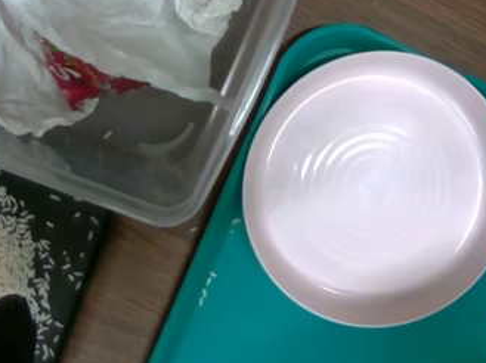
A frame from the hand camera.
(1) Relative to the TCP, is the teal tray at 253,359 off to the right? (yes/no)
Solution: No
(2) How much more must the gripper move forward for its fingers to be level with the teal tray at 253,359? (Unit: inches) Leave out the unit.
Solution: 6.8
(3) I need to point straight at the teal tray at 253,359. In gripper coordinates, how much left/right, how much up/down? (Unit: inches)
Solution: left 0.4; down 8.3
